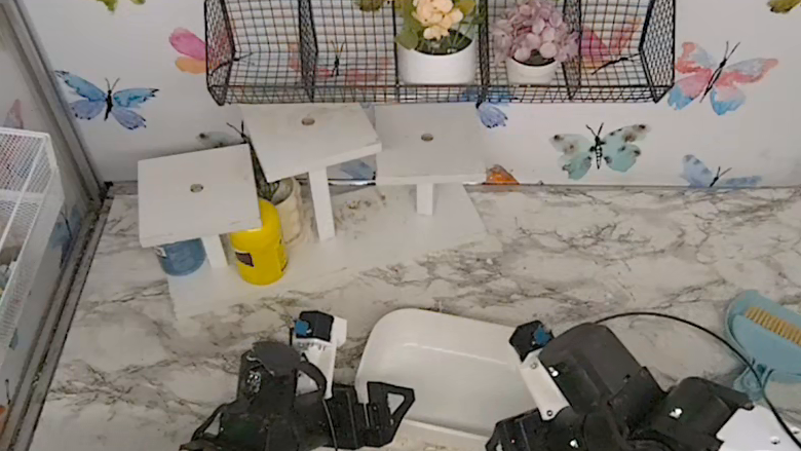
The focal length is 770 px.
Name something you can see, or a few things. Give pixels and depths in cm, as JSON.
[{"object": "white pot purple flowers", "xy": [532, 36], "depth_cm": 88.7}, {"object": "glass jar behind bottle", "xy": [293, 196], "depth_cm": 110.6}, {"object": "white pot peach flowers", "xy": [436, 46], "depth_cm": 94.7}, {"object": "white tiered stand", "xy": [210, 199], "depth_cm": 101.2}, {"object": "blue cup", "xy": [187, 257], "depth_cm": 107.8}, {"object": "yellow bottle", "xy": [259, 252], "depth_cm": 103.4}]
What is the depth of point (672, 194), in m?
1.233
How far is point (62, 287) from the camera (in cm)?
117.7
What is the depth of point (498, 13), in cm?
90.9
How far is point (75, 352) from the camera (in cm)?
105.4
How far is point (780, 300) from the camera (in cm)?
109.6
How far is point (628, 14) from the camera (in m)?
0.993
